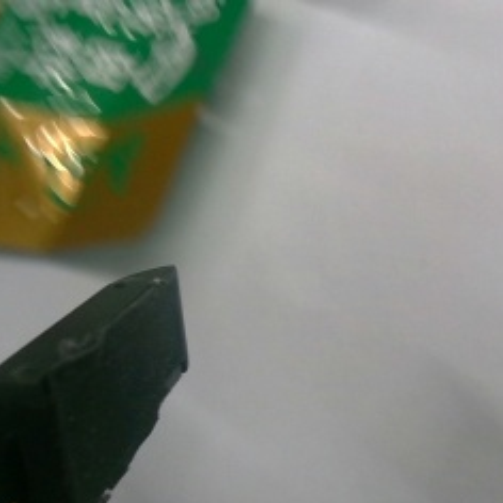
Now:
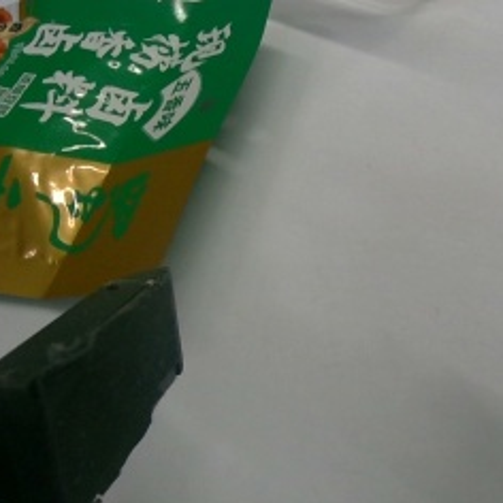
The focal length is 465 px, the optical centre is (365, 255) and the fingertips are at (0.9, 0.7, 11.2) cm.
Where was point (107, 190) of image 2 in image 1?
[106, 153]
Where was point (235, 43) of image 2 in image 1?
[229, 12]
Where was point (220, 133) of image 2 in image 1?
[215, 97]
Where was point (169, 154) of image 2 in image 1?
[166, 118]
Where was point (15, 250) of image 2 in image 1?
[17, 209]
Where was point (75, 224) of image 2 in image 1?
[75, 186]
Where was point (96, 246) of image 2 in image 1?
[95, 206]
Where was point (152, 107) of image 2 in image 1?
[149, 74]
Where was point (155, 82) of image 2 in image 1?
[152, 50]
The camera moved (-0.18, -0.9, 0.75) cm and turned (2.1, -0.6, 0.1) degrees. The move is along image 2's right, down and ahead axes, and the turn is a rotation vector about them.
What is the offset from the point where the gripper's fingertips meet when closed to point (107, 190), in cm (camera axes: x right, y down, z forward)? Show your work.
In image 1: (106, 153)
Lens distortion: small, but the point shifts too little to triangulate reliably
Depth ~ 17.0 cm
Right of the camera = (x - centre x) * depth / focal length = (107 - 365) * 17.0 / 465 = -9.4 cm
Down from the camera = (y - centre y) * depth / focal length = (190 - 255) * 17.0 / 465 = -2.4 cm
From the fingertips = (right, down, depth) - fingertips = (-9.4, -2.4, 17.0) - (0.9, 0.7, 11.2) = (-10.3, -3.1, 5.8) cm
Between the fingers? no
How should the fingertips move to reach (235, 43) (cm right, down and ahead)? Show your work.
In image 1: (229, 12)
Lens distortion: small
Corrected for the turn = (229, 12) rotated by (-2.1, 0.6, -0.1) degrees = (236, 34)
Shift in y = 34 - 43 = -9 px, too small to triangulate
Depth ~ 19.7 cm
Right of the camera = (x - centre x) * depth / focal length = (235 - 365) * 19.7 / 465 = -5.5 cm
Down from the camera = (y - centre y) * depth / focal length = (43 - 255) * 19.7 / 465 = -9.0 cm
From the fingertips = (right, down, depth) - fingertips = (-5.5, -9.0, 19.7) - (0.9, 0.7, 11.2) = (-6.4, -9.7, 8.5) cm
Between the fingers? no
